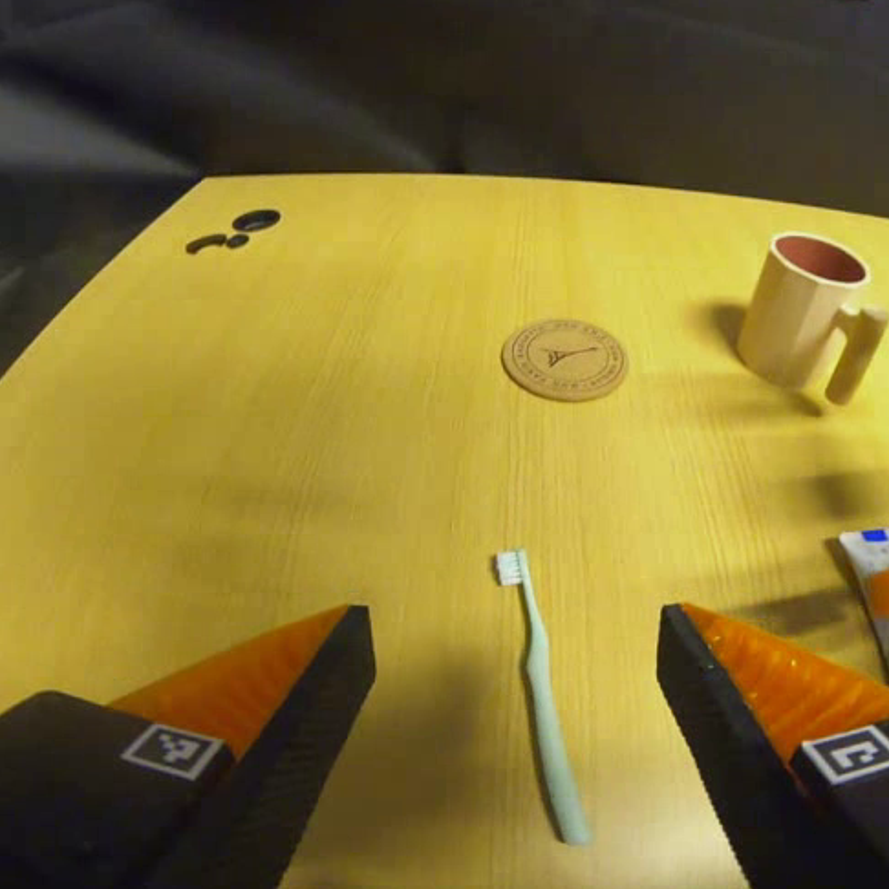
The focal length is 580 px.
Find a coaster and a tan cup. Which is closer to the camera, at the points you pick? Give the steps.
Coaster: pixel (567, 364), depth ≈ 41.6 cm
Tan cup: pixel (827, 282), depth ≈ 34.7 cm
Compare the depths: 34.7 < 41.6
Closer: tan cup
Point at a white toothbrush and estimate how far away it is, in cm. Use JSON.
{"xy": [511, 556], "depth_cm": 28.3}
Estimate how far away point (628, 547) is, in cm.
29.2
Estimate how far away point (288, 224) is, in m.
0.58
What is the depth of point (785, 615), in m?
0.25
